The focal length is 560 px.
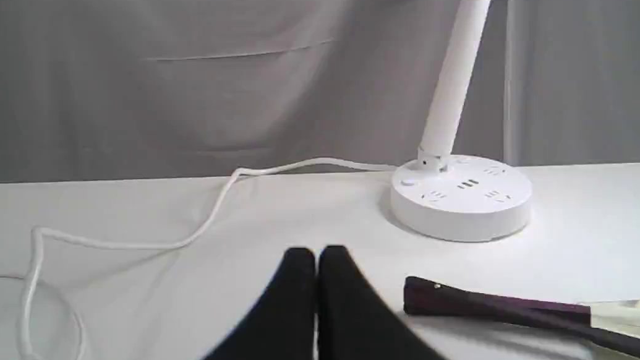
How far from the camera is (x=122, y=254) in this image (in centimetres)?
55.0

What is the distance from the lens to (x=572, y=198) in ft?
2.022

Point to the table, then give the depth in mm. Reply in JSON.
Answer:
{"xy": [114, 213], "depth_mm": 627}

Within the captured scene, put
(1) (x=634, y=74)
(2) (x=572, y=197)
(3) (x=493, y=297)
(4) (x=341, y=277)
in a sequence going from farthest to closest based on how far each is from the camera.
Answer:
(1) (x=634, y=74)
(2) (x=572, y=197)
(3) (x=493, y=297)
(4) (x=341, y=277)

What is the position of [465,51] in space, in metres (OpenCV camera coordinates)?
(0.139, -0.124, 0.532)

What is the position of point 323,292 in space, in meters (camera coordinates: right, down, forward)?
(0.000, 0.019, 0.094)

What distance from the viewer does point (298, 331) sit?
8.2 cm

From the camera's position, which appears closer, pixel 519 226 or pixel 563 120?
pixel 519 226

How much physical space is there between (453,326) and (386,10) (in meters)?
1.071

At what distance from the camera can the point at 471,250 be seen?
1.741ft

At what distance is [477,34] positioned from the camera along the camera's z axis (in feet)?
1.720

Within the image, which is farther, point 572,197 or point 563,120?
point 563,120

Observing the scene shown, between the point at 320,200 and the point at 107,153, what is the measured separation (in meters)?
1.084

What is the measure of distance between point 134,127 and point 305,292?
1.514 metres

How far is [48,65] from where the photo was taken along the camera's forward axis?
1.453 metres

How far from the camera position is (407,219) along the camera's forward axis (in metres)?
0.570

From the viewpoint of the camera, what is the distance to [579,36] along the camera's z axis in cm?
135.3

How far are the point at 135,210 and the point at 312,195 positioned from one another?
20.2cm
